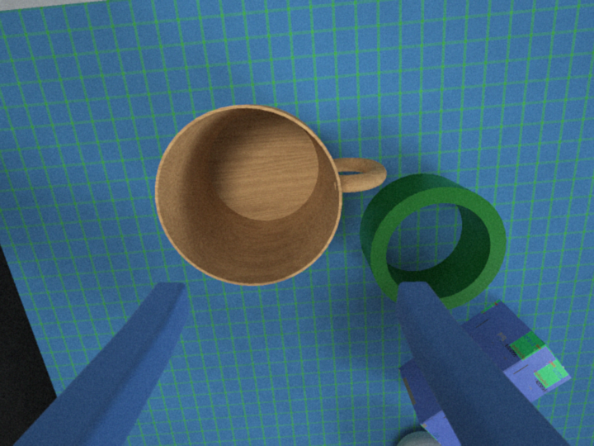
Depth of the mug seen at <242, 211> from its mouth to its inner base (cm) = 10.1
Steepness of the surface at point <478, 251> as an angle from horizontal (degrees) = 90
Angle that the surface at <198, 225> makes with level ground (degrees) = 88
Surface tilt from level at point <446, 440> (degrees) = 0
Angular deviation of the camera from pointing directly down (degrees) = 19
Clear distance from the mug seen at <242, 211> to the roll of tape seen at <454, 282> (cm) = 2.7
